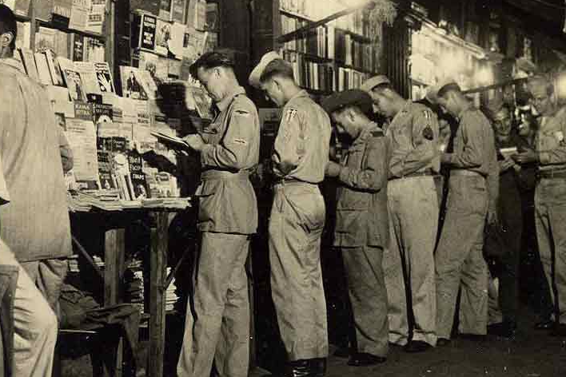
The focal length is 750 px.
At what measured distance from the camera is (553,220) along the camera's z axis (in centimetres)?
648

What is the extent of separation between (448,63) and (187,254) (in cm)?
811

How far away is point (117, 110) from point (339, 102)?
1.66m

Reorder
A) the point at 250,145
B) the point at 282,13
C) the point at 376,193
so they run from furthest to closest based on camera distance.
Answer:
the point at 282,13 → the point at 376,193 → the point at 250,145

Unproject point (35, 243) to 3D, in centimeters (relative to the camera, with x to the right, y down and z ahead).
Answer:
(-116, 26, 349)

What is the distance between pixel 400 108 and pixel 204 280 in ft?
8.42

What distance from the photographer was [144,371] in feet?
16.6

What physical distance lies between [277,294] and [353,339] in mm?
898

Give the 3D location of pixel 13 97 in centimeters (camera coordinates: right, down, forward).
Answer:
(-126, -43, 345)

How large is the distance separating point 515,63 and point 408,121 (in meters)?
9.46

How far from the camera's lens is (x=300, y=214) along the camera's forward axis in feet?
16.0

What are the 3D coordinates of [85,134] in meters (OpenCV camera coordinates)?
(-1.39, -0.38, 5.23)

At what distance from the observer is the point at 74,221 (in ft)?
17.0

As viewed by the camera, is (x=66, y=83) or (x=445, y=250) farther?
(x=445, y=250)

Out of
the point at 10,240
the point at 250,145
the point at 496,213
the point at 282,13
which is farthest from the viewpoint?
the point at 282,13

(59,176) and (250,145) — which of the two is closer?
(59,176)

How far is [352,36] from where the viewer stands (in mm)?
9169

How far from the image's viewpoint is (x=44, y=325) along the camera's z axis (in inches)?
126

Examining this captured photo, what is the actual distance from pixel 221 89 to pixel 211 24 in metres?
2.24

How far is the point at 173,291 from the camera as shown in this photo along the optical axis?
17.9ft

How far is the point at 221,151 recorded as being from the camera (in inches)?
178

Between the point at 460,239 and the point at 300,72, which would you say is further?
the point at 300,72

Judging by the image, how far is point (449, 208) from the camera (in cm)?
625
